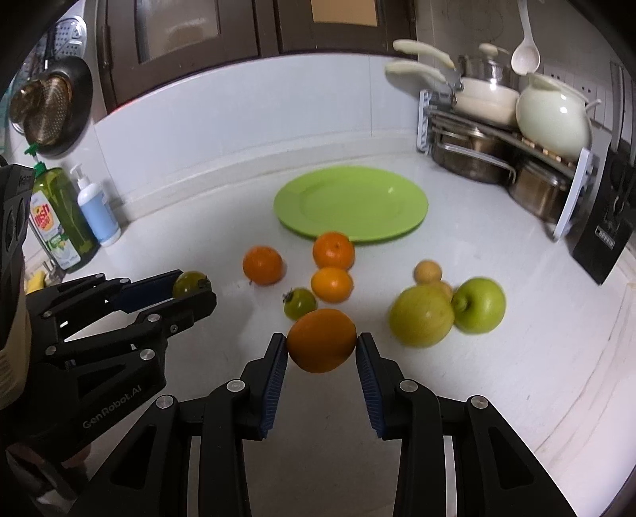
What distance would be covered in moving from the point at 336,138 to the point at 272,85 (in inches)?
7.14

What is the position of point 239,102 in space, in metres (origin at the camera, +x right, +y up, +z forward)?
(-0.155, 0.324, 0.363)

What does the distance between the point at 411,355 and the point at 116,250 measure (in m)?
0.493

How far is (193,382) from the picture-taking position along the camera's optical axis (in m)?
0.173

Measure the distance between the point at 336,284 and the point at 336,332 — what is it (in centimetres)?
9.9

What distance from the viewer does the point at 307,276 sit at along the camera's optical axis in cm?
25.3

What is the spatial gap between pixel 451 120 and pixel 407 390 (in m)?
0.508

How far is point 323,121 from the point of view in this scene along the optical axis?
44.2 centimetres

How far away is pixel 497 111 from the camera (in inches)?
11.50

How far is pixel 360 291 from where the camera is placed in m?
0.232

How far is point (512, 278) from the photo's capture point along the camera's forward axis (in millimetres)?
224

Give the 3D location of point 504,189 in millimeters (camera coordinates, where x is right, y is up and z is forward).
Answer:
(386, 178, 389)

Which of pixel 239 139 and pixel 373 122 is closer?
pixel 239 139

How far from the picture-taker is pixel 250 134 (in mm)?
414

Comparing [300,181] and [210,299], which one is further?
[300,181]

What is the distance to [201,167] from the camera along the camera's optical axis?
42.1 centimetres

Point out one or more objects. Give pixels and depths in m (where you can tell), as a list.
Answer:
- green dish-soap bottle (56, 215)
- pale yellow-green fruit (421, 317): 0.159 m
- knife block (604, 243)
- rack (572, 191)
- blue pump bottle (97, 211)
- green apple (479, 304): 0.162 m

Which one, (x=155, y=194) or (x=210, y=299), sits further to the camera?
(x=155, y=194)
